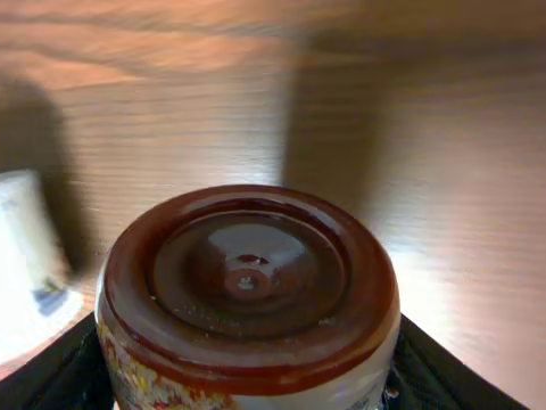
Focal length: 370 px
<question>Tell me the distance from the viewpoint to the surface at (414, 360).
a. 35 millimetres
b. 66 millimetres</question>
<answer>b. 66 millimetres</answer>
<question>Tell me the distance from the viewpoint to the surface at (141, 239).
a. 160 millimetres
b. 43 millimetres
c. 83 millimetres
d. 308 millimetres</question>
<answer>c. 83 millimetres</answer>
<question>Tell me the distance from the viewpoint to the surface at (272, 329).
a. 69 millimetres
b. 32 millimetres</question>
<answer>a. 69 millimetres</answer>
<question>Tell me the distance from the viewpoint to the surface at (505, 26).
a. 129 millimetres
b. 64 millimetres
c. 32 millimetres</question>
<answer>a. 129 millimetres</answer>
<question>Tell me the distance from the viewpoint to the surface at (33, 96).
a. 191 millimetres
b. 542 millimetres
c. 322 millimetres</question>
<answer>a. 191 millimetres</answer>
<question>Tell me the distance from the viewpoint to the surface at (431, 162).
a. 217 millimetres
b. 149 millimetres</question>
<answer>b. 149 millimetres</answer>
